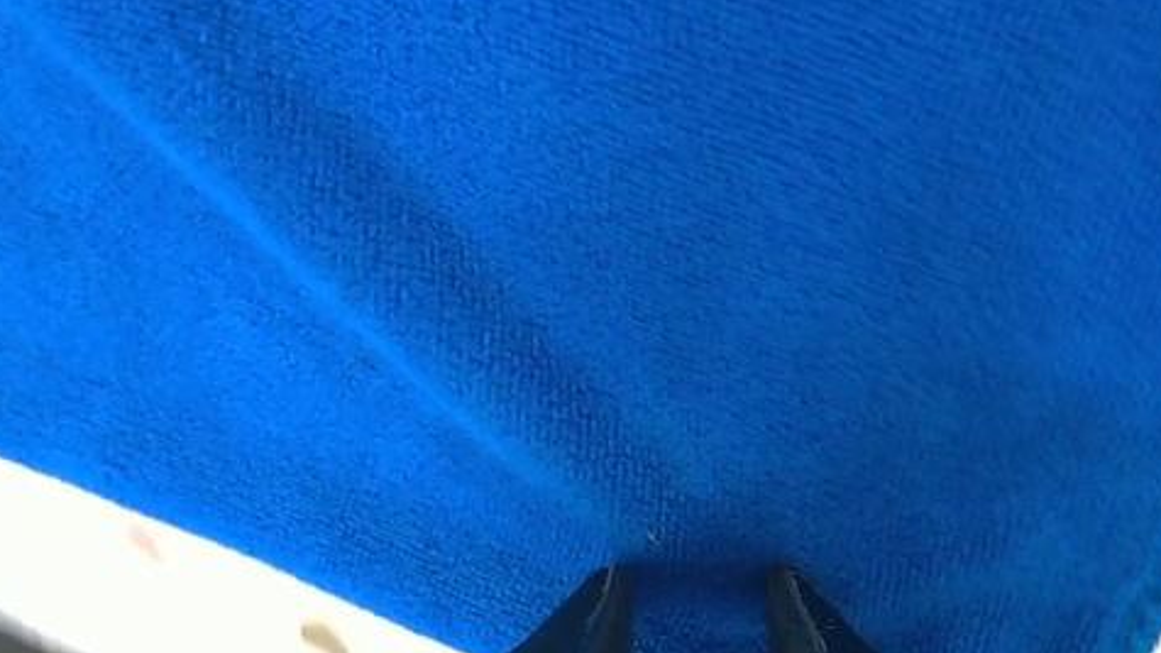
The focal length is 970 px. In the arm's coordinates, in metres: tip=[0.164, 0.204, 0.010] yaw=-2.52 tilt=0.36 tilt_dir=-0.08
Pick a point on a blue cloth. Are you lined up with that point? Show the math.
Blue cloth: at (460, 240)
Going straight down, the gripper lands at: (698, 588)
Gap right in the image ≈ -0.032 m
Gap up in the image ≈ 0.053 m
Image right, in the arm's axes = (cos(yaw), sin(yaw)) = (cos(-2.52), sin(-2.52)) = (-0.813, -0.582)
Image up, in the arm's axes = (-sin(yaw), cos(yaw)) = (0.582, -0.813)
Move = gap right × image right + gap up × image up = -0.032 × (-0.813, -0.582) + 0.053 × (0.582, -0.813) = (0.057, -0.024) m
New position = tip + move = (0.164, 0.204) + (0.057, -0.024) = (0.221, 0.180) m
Length of the move = √(0.057² + (-0.024)²) = 0.062 m
Lined up (within 0.02 m)? 0.062 ≥ 0.02, so no
